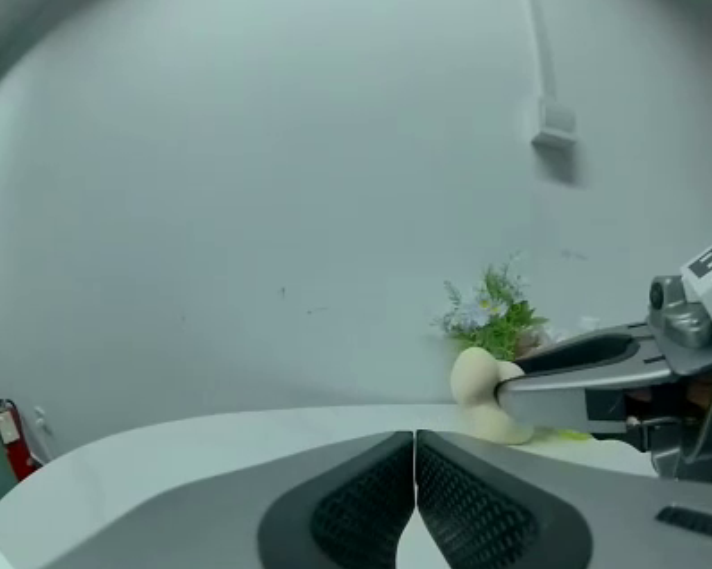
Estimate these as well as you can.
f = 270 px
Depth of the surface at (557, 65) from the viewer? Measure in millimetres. The distance from the camera to the surface at (557, 65) is 417 millimetres.
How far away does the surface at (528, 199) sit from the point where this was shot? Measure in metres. The depth of the surface at (528, 199) is 0.452 metres.
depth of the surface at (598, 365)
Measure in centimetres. Seen from the camera, the surface at (598, 365) lies at a depth of 11.2 centimetres.
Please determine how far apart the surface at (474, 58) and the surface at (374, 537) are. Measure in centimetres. The direct distance between the surface at (474, 58) and the surface at (374, 537) works out to 72.8 centimetres.
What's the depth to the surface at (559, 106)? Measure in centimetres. The surface at (559, 106) is at a depth of 38.6 centimetres.
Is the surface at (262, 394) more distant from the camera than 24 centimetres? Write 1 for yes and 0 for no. 1
